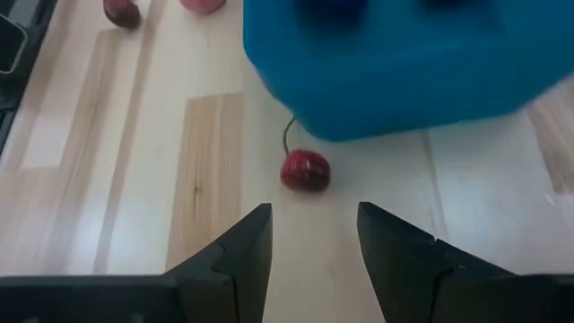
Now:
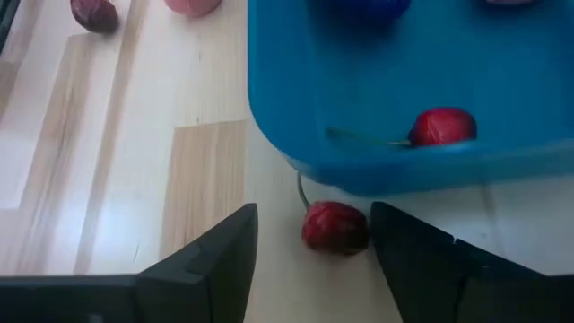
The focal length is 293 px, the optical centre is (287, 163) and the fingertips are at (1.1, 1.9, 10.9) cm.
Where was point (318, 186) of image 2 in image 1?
[298, 139]
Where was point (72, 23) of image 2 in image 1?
[102, 20]
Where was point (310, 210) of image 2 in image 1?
[289, 157]
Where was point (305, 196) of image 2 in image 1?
[286, 145]
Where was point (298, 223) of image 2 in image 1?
[281, 168]
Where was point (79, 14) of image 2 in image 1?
[110, 13]
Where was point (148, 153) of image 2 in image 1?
[166, 120]
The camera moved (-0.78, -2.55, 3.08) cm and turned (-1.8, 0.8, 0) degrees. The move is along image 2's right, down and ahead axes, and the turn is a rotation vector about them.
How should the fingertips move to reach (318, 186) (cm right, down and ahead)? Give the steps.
Match in image 1: (298, 139)
Lens distortion: small
Without the rotation = (298, 139) rotated by (1.8, -0.8, 0) degrees = (294, 130)
Parallax in y = 130 - 186 = -56 px
Pixels from centre = 130 - 163 = -33 px
Depth = (focal length * move down - pixels from centre * move ahead) / parallax = (293 * (-2.55) - (-33) * 3.08) / (-56) = (-747.15 - (-101.64)) / (-56) = -645.51 / (-56) = 11.5 cm
Right of the camera = (x - centre x) * depth / focal length = (318 - 287) * 11.5 / 293 = 1.2 cm
Down from the camera = (y - centre y) * depth / focal length = (186 - 163) * 11.5 / 293 = 0.9 cm
From the fingertips = (right, down, depth) - fingertips = (1.2, 0.9, 11.5) - (1.1, 1.9, 10.9) = (0.1, -1.0, 0.6) cm
Is that point where the fingertips would close? maybe
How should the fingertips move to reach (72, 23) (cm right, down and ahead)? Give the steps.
Match in image 1: (102, 20)
Lens distortion: small
Without the rotation = (102, 20) rotated by (1.8, -0.8, 0) degrees = (93, 7)
Parallax in x = 93 - 72 = 21 px
Pixels from centre = 93 - 287 = -194 px
Depth = (focal length * move right - pixels from centre * move ahead) / parallax = (293 * (-0.78) - (-194) * 3.08) / 21 = (-228.54 - (-597.52)) / 21 = 368.98 / 21 = 17.6 cm
Right of the camera ~ -13.1 cm
Down from the camera ~ -8.5 cm
From the fingertips = (right, down, depth) - fingertips = (-13.1, -8.5, 17.6) - (1.1, 1.9, 10.9) = (-14.2, -10.4, 6.7) cm
Is that point where the fingertips would close? no
